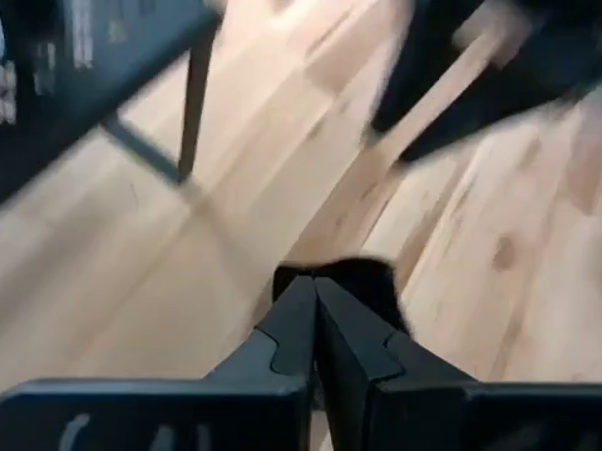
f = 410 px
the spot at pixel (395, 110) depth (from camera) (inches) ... 8.4
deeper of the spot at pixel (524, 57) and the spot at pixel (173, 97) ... spot at pixel (173, 97)
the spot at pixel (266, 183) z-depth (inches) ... 12.3
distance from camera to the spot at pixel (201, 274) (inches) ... 10.7
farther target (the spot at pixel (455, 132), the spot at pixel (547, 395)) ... spot at pixel (455, 132)
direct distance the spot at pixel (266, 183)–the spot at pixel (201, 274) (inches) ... 3.4
